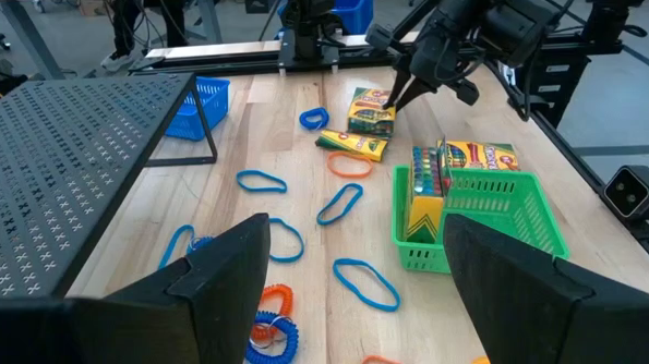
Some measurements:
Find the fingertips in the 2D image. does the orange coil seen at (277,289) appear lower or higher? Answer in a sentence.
The orange coil seen at (277,289) is lower in the 2D image.
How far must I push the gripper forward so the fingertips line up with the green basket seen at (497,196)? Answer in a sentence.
Moving straight along its axis, the tool tip reaches the level of the green basket seen at (497,196) after 10.7 inches.
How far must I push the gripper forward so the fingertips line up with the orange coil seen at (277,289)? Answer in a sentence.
Moving straight along its axis, the tool tip reaches the level of the orange coil seen at (277,289) after 7.6 inches.
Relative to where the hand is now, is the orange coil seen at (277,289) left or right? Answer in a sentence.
For alignment with the orange coil seen at (277,289), the direction of travel is left.
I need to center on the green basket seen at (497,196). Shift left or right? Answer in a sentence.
Horizontally, the green basket seen at (497,196) is offset from the gripper to the right.
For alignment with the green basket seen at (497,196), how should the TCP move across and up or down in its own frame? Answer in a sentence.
To line the gripper up with the green basket seen at (497,196) in its own frame, it should move 7.2 inches right and 4.3 inches down.
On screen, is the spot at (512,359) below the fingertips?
Yes.
